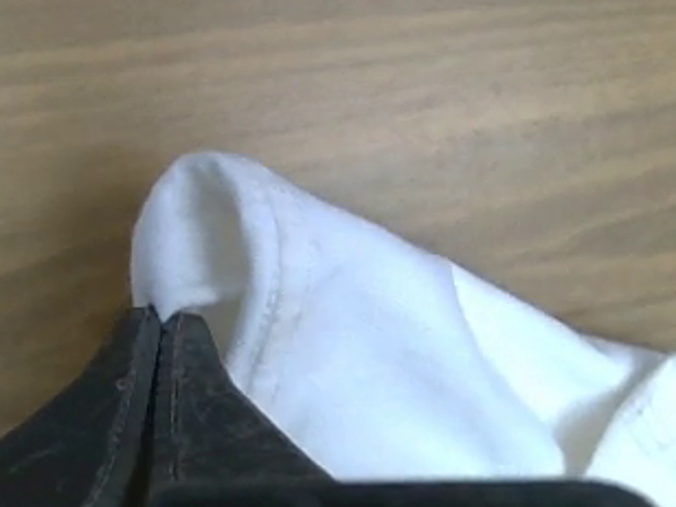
How far does pixel (646,16) lie from the point of view of this shot? Round it. Answer: The distance between the lens and pixel (646,16) is 21 centimetres.
How far does pixel (301,374) lie from the point of view of this shot? Round it. Answer: The distance between the lens and pixel (301,374) is 15 centimetres.
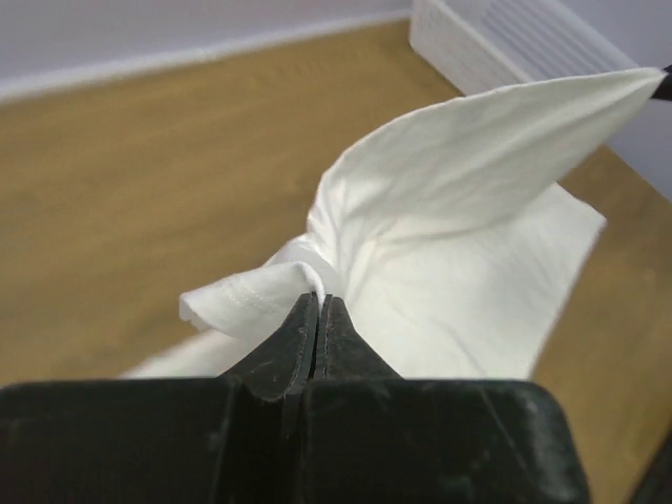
How far does pixel (500,279) lie from the point of view of this shot? Round it. Answer: The distance between the lens and pixel (500,279) is 48 centimetres.
How far does pixel (106,148) lie from the point of view of this shot? Round it. Answer: The distance between the lens and pixel (106,148) is 41 centimetres.
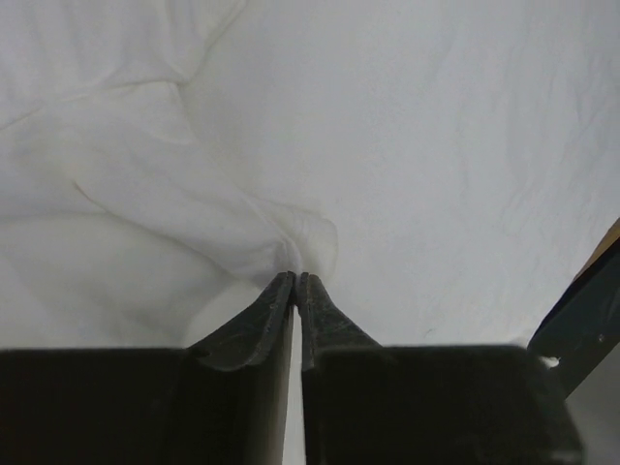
How far does pixel (400,191) lie from the point of view of this shot? Round it. Answer: The distance between the lens and pixel (400,191) is 20 centimetres.
How far does pixel (443,308) lie from the point of view of this shot? Round it. Answer: The distance between the lens and pixel (443,308) is 24 centimetres.
